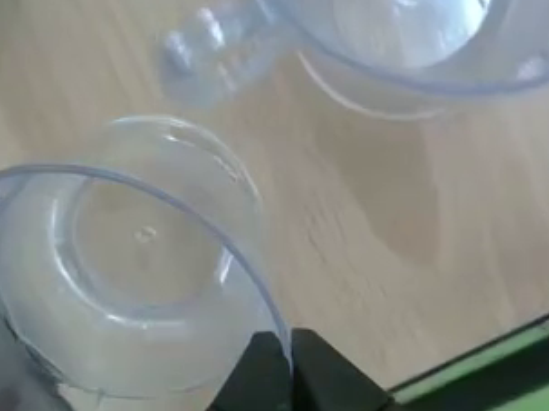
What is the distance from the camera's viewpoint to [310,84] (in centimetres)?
17.5

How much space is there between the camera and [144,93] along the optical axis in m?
0.180

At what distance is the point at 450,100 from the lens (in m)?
0.172

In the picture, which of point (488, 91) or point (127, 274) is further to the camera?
point (488, 91)

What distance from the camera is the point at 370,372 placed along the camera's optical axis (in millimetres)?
177

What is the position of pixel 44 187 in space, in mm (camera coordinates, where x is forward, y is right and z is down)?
(135, -54, -4)

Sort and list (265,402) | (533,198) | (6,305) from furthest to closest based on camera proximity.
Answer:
(533,198) > (6,305) > (265,402)

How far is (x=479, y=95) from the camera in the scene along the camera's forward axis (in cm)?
17.1

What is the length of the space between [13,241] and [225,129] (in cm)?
7.1

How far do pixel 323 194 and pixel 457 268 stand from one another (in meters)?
0.044

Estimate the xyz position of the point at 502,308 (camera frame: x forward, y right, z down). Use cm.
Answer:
(17.3, 6.5, 3.0)

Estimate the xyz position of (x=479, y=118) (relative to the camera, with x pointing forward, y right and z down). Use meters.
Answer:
(0.171, 0.056, -0.024)

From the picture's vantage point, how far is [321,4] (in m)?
0.174

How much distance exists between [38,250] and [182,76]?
0.231 ft

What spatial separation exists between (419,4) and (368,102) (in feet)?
0.096

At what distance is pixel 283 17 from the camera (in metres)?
0.175

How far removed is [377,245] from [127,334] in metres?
0.077

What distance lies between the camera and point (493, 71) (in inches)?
6.70

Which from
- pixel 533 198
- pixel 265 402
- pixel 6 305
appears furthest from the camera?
pixel 533 198

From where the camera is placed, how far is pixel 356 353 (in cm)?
17.7

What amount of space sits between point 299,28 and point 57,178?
3.26 inches

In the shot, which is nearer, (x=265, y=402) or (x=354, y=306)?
(x=265, y=402)

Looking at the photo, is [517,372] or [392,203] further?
[392,203]
